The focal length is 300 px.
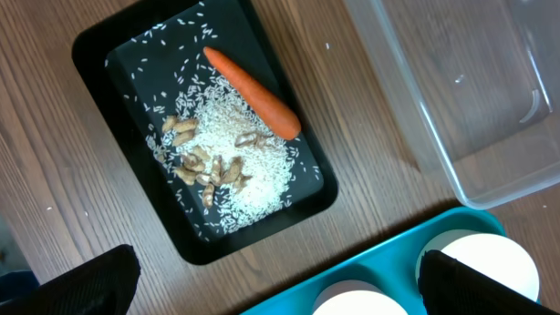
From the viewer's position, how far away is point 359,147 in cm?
34.1

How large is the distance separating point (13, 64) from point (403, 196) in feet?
1.558

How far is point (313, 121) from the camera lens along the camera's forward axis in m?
0.339

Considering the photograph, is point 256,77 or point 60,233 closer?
point 256,77

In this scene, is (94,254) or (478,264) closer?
(478,264)

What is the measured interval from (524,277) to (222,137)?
356 millimetres

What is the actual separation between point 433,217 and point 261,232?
20.5cm

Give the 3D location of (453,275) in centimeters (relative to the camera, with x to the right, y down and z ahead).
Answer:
(4.6, 3.2, 7.9)

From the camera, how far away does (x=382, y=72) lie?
327mm

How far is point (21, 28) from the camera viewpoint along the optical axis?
329mm

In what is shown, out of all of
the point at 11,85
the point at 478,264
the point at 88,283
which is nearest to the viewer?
the point at 88,283

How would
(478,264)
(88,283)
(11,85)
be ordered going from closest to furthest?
(88,283) < (478,264) < (11,85)

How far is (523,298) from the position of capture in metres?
0.064

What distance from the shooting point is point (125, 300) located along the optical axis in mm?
89

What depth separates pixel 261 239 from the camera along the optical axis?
14.02 inches

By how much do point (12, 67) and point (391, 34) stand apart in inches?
16.02

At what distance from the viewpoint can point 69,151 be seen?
347 mm

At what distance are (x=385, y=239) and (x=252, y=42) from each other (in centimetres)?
27.6

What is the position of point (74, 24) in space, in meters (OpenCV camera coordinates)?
(-0.230, -0.150, 0.328)

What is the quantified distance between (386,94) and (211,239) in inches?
10.42

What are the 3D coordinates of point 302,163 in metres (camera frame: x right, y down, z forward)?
(0.026, 0.007, 0.341)

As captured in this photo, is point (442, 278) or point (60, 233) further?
point (60, 233)

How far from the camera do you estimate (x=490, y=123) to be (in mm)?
335
